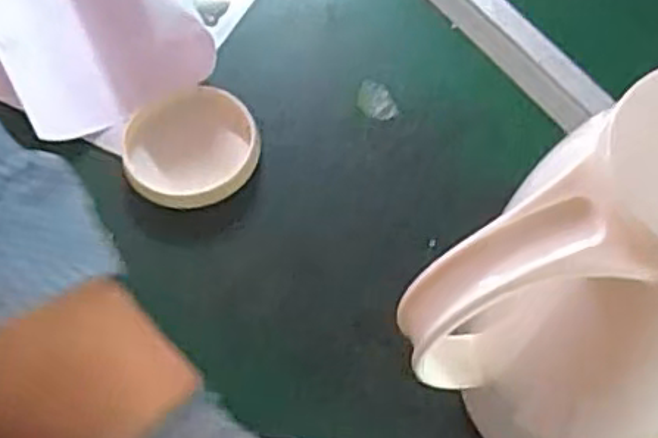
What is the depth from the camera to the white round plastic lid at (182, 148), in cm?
51.7
